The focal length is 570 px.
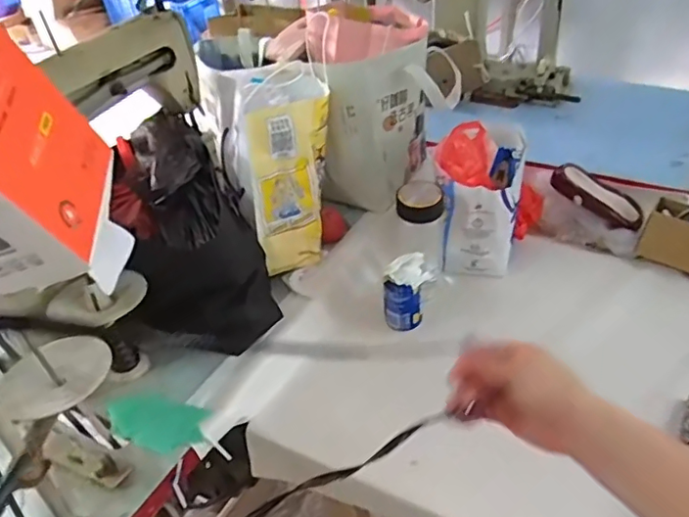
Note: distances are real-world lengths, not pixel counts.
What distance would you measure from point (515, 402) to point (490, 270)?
612 mm

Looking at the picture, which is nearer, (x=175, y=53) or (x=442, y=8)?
(x=175, y=53)

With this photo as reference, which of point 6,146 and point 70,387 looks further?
point 70,387

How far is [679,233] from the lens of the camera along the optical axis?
1005 millimetres

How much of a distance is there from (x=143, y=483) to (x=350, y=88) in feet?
2.248

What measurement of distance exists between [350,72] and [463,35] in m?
0.559

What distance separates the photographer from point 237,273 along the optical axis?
0.819 m

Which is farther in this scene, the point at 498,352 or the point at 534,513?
the point at 534,513

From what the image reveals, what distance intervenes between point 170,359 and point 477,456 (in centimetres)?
49.1

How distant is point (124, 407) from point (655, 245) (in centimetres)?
95.9

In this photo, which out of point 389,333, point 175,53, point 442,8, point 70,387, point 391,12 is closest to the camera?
point 70,387

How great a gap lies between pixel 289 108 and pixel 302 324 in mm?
353

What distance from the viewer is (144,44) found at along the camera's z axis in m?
0.864

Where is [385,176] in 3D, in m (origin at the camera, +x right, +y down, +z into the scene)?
(0.080, -0.158, 1.095)

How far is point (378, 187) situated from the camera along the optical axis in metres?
1.102

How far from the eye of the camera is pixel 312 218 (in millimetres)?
977

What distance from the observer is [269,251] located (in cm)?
100.4

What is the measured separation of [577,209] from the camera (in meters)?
1.139

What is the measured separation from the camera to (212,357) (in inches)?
35.91

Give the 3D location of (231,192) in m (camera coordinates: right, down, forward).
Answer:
(-0.199, -0.117, 1.023)

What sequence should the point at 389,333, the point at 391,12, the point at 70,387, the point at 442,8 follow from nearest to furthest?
the point at 70,387, the point at 389,333, the point at 391,12, the point at 442,8

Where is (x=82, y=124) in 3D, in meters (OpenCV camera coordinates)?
(-0.224, -0.115, 0.506)

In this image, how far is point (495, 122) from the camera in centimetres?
150.4
